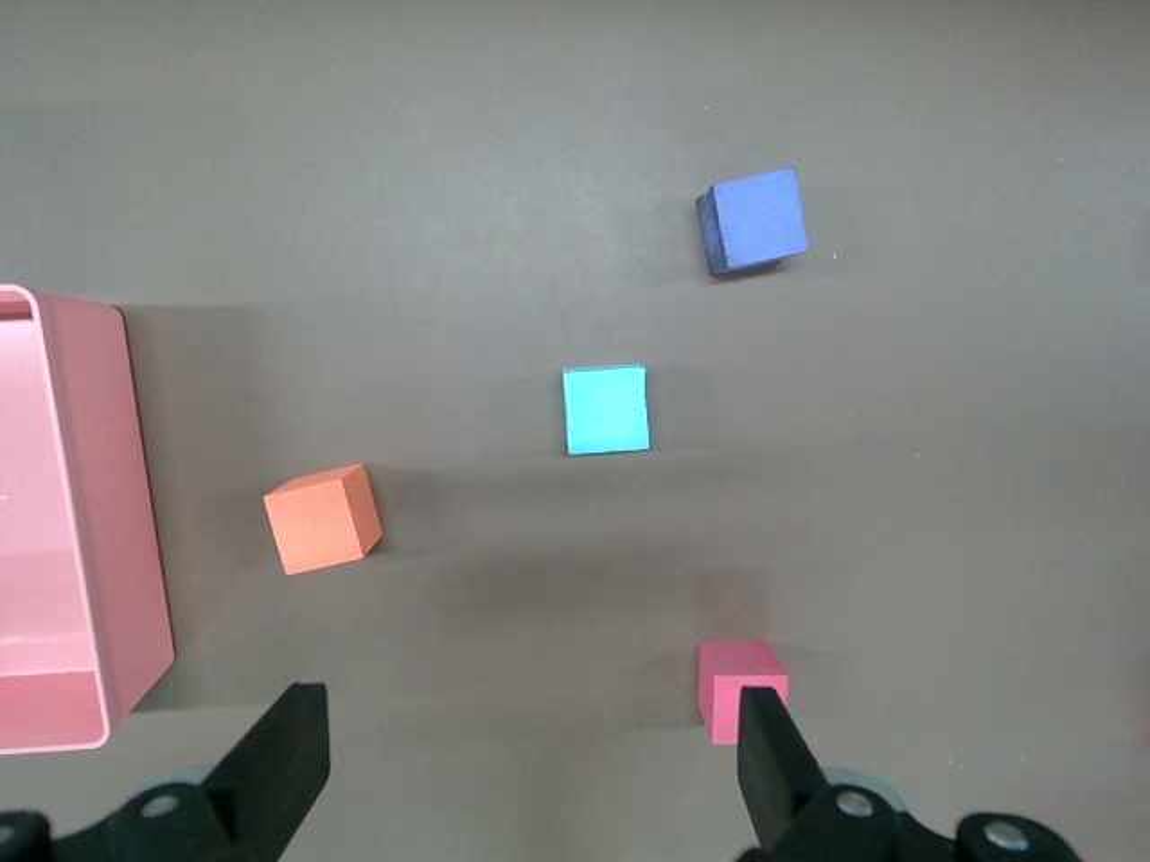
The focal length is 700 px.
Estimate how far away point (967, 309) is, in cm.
55.6
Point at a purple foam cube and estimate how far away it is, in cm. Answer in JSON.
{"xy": [751, 219], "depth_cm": 48.3}
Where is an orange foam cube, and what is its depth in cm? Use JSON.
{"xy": [324, 518], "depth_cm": 50.5}
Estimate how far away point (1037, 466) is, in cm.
58.0
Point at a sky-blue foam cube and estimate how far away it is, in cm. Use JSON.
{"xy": [604, 410], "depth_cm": 50.3}
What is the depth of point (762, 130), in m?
0.528
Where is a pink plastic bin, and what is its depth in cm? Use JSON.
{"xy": [128, 521], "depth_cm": 52.2}
